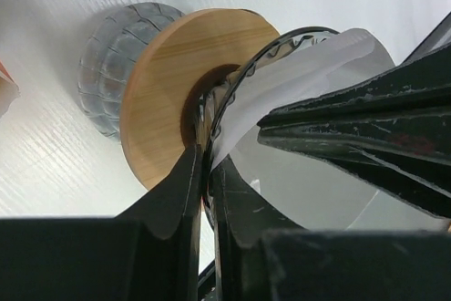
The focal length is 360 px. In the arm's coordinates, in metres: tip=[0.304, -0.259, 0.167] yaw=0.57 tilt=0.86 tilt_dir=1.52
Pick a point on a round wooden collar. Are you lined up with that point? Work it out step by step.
Round wooden collar: pixel (206, 40)
Spot straight below the gripper: (161, 134)
Offset right in the picture ≈ 0.025 m
Offset up in the picture ≈ 0.048 m
Picture right, in the arm's axes = (cos(yaw), sin(yaw)) = (cos(0.57), sin(0.57)) = (0.842, 0.540)
Picture up, in the arm's axes = (-sin(yaw), cos(yaw)) = (-0.540, 0.842)
Move = offset right * picture right + offset up * picture up = 0.025 * (0.842, 0.540) + 0.048 * (-0.540, 0.842) = (-0.005, 0.054) m
Goal = tip + move = (0.304, -0.259) + (-0.005, 0.054) = (0.299, -0.205) m
Length of the move = sqrt((-0.005)^2 + 0.054^2) = 0.054 m
Lined up (within 0.02 m)? 0.054 >= 0.02, so no
